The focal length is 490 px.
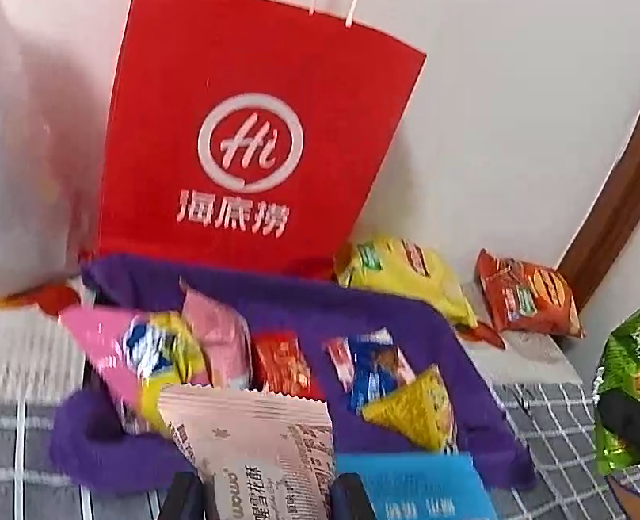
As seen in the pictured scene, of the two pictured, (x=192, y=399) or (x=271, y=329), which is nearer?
(x=192, y=399)

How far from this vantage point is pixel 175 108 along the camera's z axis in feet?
1.15

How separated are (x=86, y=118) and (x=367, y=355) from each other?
337 mm

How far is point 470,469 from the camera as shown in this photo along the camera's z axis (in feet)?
0.96

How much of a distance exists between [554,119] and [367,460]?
1.755 feet

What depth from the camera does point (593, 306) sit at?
715mm

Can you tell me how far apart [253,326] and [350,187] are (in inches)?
5.87

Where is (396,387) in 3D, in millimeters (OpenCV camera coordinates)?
(64, 102, 386)

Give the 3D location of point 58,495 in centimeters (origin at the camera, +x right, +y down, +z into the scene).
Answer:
(-15.4, 13.3, 23.1)

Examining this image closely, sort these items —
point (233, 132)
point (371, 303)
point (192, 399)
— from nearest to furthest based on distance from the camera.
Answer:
point (192, 399) < point (233, 132) < point (371, 303)

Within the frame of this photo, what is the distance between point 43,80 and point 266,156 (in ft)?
0.74

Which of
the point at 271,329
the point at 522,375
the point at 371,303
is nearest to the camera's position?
the point at 271,329

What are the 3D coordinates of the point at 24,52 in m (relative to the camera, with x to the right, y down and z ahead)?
(-0.258, -0.208, 0.363)

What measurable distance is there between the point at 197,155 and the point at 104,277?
0.401 ft

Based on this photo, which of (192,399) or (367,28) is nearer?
(192,399)

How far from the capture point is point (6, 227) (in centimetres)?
31.6

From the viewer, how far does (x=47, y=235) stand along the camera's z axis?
361mm

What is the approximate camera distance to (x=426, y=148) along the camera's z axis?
1.853 feet

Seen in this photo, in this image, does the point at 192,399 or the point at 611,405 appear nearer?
the point at 192,399

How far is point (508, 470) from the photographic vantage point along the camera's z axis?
1.172 feet

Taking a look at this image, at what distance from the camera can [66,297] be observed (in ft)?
1.26

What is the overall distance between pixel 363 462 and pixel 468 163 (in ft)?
1.44

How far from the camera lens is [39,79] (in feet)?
1.25
